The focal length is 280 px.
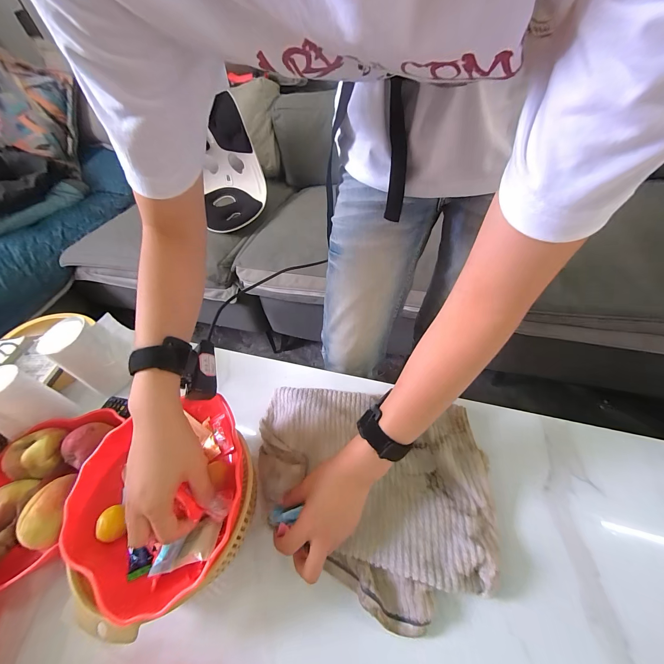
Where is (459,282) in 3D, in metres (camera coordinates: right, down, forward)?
(0.119, -0.046, 0.261)

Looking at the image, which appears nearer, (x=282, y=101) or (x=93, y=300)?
(x=282, y=101)

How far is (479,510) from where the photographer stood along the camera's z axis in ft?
1.083

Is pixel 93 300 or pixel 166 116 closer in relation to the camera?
pixel 166 116

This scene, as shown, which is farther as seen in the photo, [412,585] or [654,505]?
[654,505]

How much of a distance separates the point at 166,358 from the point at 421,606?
0.357 metres

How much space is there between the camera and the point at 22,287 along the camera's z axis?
1004 mm

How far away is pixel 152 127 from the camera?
0.226 meters

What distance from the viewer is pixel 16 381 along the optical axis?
40.7 centimetres

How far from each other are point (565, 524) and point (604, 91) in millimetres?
414

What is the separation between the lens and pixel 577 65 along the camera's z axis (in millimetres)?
133

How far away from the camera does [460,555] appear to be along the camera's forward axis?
0.298 meters

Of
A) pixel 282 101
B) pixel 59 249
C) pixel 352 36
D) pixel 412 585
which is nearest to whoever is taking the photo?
pixel 352 36

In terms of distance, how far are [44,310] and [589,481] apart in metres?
1.537

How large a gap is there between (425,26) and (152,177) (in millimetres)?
244

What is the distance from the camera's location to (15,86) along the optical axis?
1.198m

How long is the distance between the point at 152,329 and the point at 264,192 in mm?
969

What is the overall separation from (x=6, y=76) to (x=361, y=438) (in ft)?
6.713

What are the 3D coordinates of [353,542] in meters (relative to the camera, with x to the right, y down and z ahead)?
(0.025, 0.242, 0.323)

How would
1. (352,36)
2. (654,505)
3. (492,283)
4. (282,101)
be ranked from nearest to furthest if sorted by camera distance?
1. (352,36)
2. (492,283)
3. (654,505)
4. (282,101)

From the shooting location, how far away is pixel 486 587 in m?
0.285

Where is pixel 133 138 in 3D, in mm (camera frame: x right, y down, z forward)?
(-162, -157, 229)

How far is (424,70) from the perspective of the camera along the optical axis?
173 mm
